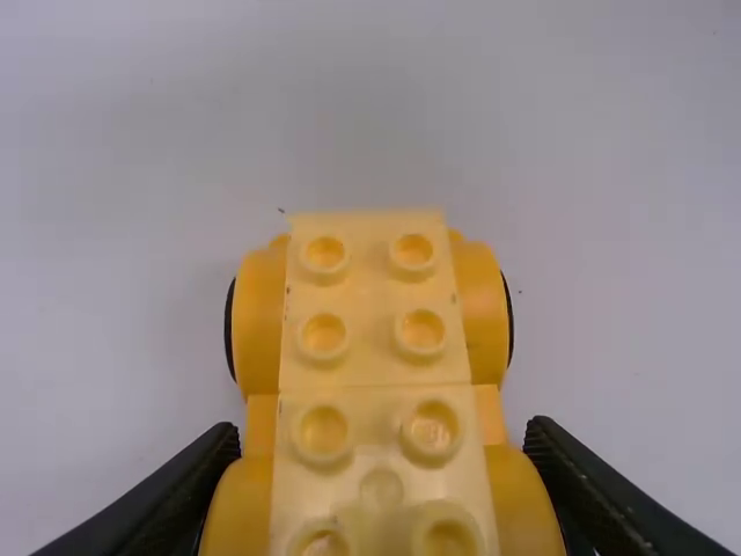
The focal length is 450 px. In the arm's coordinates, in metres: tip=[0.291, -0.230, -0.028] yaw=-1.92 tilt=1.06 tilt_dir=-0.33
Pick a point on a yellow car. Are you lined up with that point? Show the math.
Yellow car: pixel (373, 336)
Spot straight below the gripper: (382, 446)
Offset right in the picture: about -0.001 m
Offset up in the picture: about 0.010 m
Picture right, in the arm's axes = (cos(yaw), sin(yaw)) = (cos(-1.92), sin(-1.92)) = (-0.342, -0.940)
Picture up, in the arm's axes = (-sin(yaw), cos(yaw)) = (0.940, -0.342)
Move = offset right * picture right + offset up * picture up = -0.001 * (-0.342, -0.940) + 0.010 * (0.940, -0.342) = (0.010, -0.002) m
Target = tip + move = (0.291, -0.230) + (0.010, -0.002) = (0.301, -0.232) m
Length of the move = sqrt(0.010^2 + (-0.002)^2) = 0.010 m
Lined up (within 0.02 m)? 0.010 < 0.02, so yes
